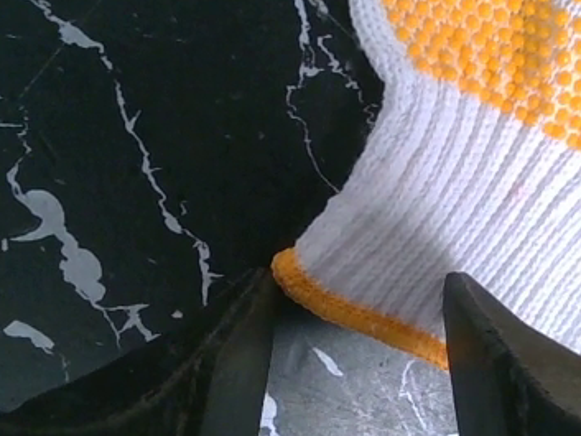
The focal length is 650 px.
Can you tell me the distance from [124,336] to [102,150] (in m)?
0.044

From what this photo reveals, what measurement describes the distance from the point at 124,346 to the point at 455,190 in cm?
8.5

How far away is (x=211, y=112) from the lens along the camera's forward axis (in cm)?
14.5

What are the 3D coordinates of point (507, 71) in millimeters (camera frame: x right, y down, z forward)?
(48, -32, 137)

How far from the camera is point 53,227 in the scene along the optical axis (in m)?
0.149

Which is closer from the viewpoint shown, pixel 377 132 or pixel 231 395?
pixel 231 395

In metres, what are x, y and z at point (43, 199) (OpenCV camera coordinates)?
(-0.054, -0.004, 0.148)

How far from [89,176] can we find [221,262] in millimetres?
35

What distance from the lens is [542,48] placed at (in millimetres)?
135

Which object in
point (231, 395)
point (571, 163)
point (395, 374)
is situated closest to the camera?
point (231, 395)

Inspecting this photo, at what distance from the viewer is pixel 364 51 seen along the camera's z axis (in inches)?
5.61

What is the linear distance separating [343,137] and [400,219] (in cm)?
2.3

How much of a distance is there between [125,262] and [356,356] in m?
0.059

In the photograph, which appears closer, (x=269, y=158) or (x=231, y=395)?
(x=231, y=395)

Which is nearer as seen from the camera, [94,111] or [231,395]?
[231,395]

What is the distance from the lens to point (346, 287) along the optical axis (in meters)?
0.147

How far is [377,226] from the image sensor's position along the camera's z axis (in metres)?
0.144

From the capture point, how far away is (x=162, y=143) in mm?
146

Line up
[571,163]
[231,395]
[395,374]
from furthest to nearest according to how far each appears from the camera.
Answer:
[395,374]
[571,163]
[231,395]

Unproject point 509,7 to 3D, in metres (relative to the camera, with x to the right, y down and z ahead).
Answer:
(0.048, -0.046, 0.136)

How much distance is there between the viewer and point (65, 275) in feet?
0.499

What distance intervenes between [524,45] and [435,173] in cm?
3.4

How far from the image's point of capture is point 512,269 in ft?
0.478
